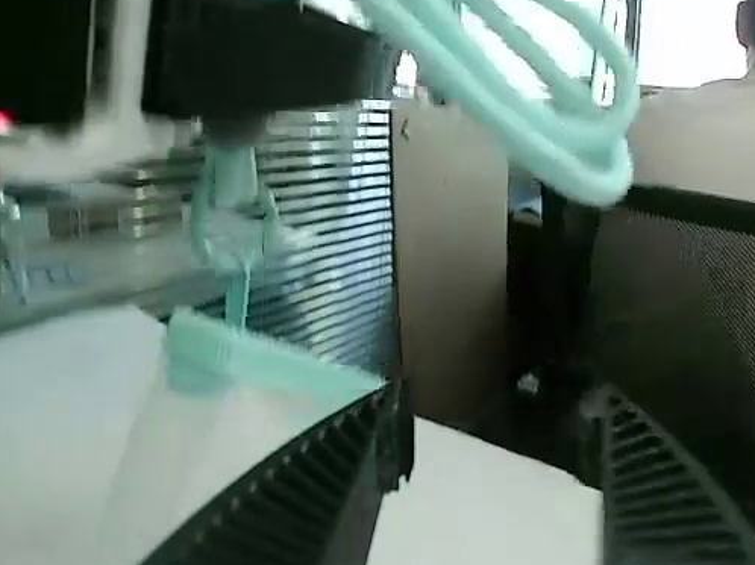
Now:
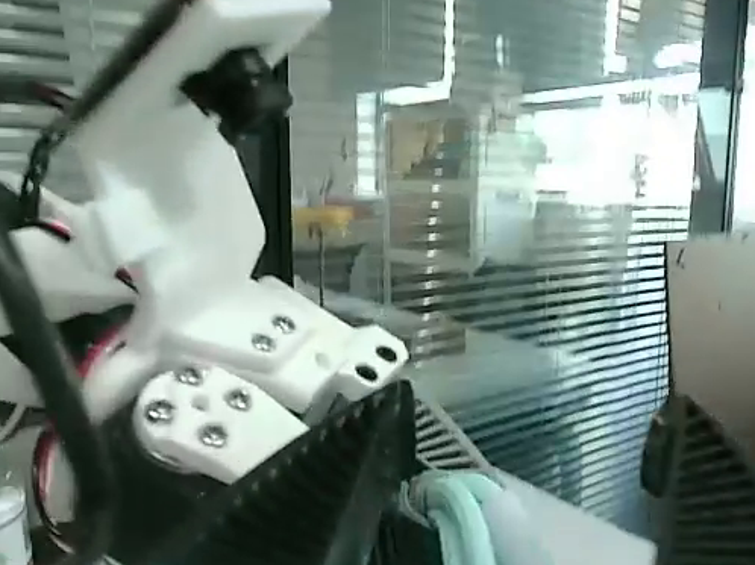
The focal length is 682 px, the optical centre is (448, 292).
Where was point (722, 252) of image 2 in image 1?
[444, 132]
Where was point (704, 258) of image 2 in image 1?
[427, 137]
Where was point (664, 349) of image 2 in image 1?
[390, 226]
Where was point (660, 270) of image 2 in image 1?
[386, 146]
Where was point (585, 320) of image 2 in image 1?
[312, 194]
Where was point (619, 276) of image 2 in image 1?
[346, 150]
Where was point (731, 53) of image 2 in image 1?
out of view
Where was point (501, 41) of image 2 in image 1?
out of view
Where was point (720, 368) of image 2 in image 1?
[440, 245]
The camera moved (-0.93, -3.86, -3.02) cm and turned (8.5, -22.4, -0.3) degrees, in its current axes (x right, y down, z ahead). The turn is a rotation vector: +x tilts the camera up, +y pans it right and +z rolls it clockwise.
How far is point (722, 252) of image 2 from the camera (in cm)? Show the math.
In image 1: (444, 132)
Lens distortion: small
Without the rotation = (444, 132) rotated by (-8.5, 22.4, 0.3) degrees = (722, 230)
Shift in y = 230 − 252 = -22 px
Pixels from centre = 230 − 292 = -62 px
Depth = (focal length × move down − pixels from centre × move ahead) ÷ shift = (682 × (-3.86) − (-62) × (-3.02)) ÷ (-22) = (-2632.52 − 187.24) ÷ (-22) = -2819.76 ÷ (-22) = 128.2 cm
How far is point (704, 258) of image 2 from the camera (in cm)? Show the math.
In image 1: (427, 137)
Lens distortion: small
Without the rotation = (427, 137) rotated by (-8.5, 22.4, 0.3) degrees = (703, 236)
Shift in y = 236 − 258 = -22 px
Pixels from centre = 236 − 292 = -56 px
Depth = (focal length × move down − pixels from centre × move ahead) ÷ shift = (682 × (-3.86) − (-56) × (-3.02)) ÷ (-22) = (-2632.52 − 169.12) ÷ (-22) = -2801.64 ÷ (-22) = 127.3 cm
